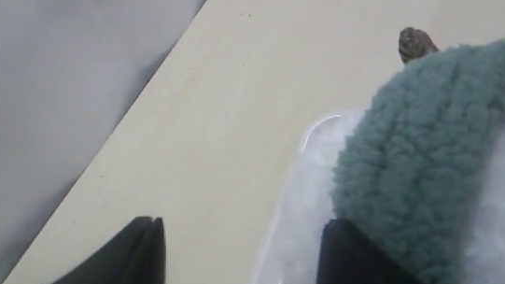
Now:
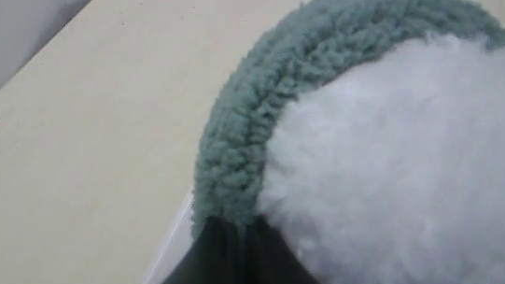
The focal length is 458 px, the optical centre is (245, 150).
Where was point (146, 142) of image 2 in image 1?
[228, 181]
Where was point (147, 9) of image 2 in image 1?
[212, 61]
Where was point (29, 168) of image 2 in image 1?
[132, 216]
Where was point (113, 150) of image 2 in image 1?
[200, 192]
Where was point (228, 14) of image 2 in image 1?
[284, 54]
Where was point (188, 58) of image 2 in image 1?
[254, 100]
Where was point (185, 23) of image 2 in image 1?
[247, 69]
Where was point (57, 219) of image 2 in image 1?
[162, 258]
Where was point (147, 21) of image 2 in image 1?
[213, 71]
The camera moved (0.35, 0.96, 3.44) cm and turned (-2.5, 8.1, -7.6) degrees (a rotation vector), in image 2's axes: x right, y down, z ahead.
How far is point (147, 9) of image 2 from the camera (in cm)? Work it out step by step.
Same point in image 1: (212, 61)
Lens distortion: small
With the camera's turn undone = (212, 61) rotated by (2.5, -8.1, 7.6) degrees = (159, 30)
Parallax in y = 30 - 9 = 21 px
Pixels from centre = 30 - 150 = -120 px
Depth = (focal length * move down - pixels from centre * move ahead) / parallax = (458 * 0.96 - (-120) * 3.44) / 21 = (439.68 - (-412.8)) / 21 = 852.48 / 21 = 40.6 cm
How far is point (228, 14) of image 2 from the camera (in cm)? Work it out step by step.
Same point in image 1: (284, 54)
Lens distortion: small
With the camera's turn undone = (284, 54) rotated by (2.5, -8.1, 7.6) degrees = (233, 35)
Parallax in y = 35 - 14 = 21 px
Pixels from centre = 35 - 150 = -115 px
Depth = (focal length * move down - pixels from centre * move ahead) / parallax = (458 * 0.96 - (-115) * 3.44) / 21 = (439.68 - (-395.6)) / 21 = 835.28 / 21 = 39.8 cm
